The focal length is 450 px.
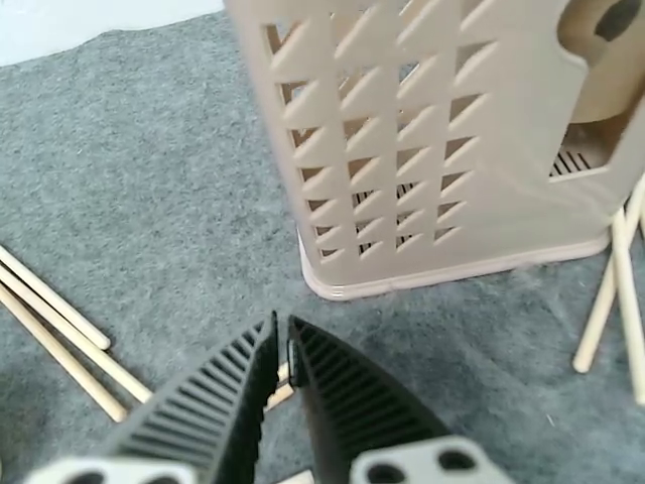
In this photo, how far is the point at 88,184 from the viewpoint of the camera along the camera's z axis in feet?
0.87

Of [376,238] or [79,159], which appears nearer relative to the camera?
[376,238]

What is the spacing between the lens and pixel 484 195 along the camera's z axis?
0.16m

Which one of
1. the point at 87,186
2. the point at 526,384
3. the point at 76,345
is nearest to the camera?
the point at 526,384

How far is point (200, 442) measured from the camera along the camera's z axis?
0.266ft

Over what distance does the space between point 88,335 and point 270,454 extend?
4.04 inches

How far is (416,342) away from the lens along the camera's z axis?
0.600 ft

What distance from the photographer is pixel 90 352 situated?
20.5 cm

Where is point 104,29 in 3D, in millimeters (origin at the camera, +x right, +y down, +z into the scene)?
(-167, -166, 352)

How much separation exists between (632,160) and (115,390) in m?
0.22

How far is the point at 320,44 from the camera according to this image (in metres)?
0.11

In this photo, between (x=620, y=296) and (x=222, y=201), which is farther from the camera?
(x=222, y=201)

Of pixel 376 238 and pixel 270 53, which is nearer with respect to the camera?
pixel 270 53

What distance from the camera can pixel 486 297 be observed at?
18.6cm

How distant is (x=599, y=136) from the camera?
0.504 feet

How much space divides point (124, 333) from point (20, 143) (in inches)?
6.77

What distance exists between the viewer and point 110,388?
196 millimetres

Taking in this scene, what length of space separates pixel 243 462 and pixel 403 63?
0.321 feet

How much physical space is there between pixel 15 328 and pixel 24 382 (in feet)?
0.10

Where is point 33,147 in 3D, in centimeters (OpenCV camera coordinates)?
(-18.3, -6.2, 29.2)

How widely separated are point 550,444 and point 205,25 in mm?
326

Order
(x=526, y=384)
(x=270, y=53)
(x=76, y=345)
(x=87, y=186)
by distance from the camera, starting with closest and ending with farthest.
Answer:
(x=270, y=53) → (x=526, y=384) → (x=76, y=345) → (x=87, y=186)

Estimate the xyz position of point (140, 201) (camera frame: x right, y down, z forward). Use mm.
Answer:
(-99, -24, 251)
